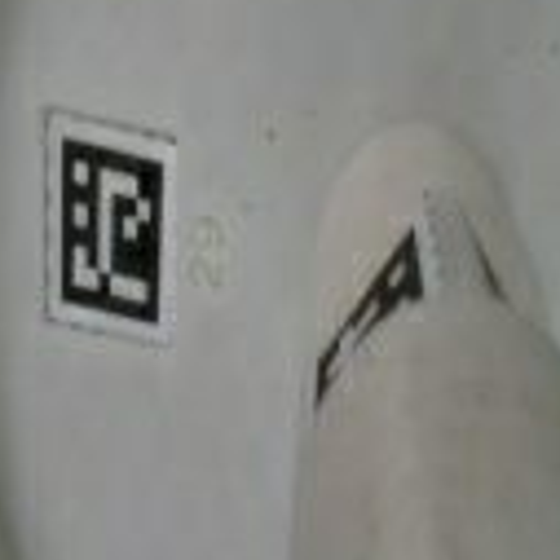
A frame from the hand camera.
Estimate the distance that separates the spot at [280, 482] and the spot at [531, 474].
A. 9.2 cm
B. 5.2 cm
A. 9.2 cm
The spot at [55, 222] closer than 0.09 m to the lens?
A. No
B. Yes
A. No
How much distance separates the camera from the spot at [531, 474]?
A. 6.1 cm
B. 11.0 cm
A. 6.1 cm
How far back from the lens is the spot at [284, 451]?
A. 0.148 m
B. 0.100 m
A. 0.148 m
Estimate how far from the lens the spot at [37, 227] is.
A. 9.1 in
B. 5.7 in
B. 5.7 in
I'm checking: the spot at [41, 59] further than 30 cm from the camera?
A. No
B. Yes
A. No
